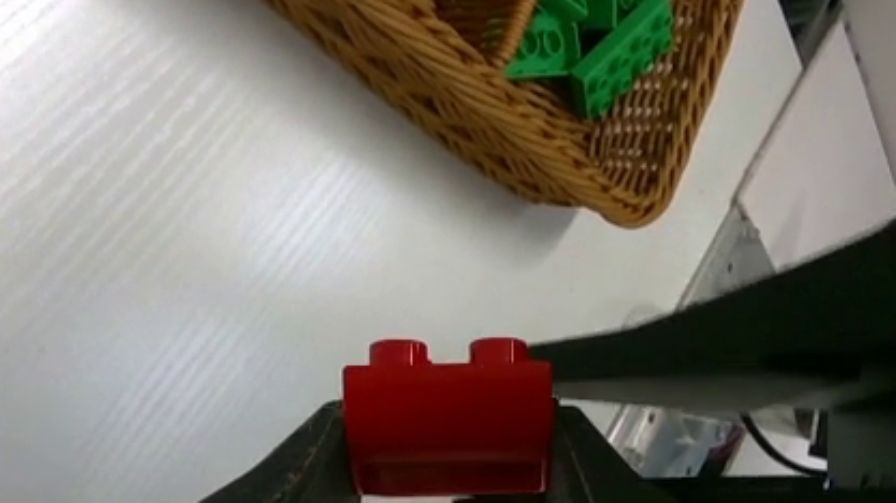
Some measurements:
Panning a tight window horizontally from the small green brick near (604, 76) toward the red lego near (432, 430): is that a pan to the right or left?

left

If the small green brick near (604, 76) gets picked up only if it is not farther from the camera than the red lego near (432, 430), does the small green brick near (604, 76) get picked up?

no

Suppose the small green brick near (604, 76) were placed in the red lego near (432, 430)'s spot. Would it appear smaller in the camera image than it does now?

no

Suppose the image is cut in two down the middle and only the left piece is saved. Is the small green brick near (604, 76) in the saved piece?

no

